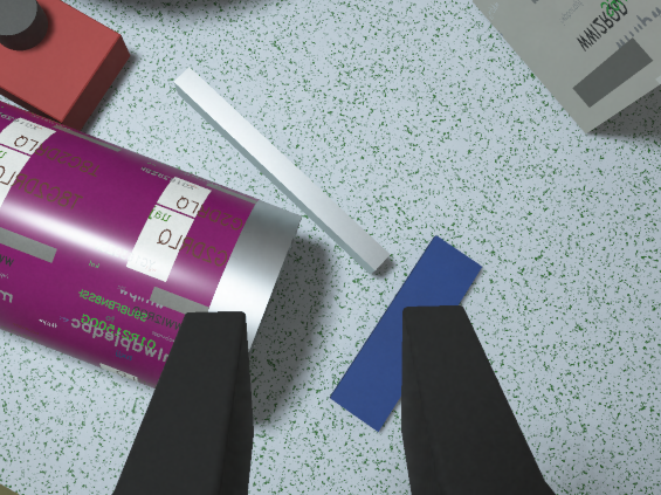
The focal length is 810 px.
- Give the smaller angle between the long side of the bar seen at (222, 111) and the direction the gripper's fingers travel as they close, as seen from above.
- 45 deg.
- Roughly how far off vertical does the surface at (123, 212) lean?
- 72 deg.
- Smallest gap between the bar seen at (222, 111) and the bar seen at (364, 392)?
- 1.1 cm.
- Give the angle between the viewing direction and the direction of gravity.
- 8 deg.
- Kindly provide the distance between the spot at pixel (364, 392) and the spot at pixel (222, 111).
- 11.4 cm.
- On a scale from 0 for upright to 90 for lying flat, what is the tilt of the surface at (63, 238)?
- 86 deg.
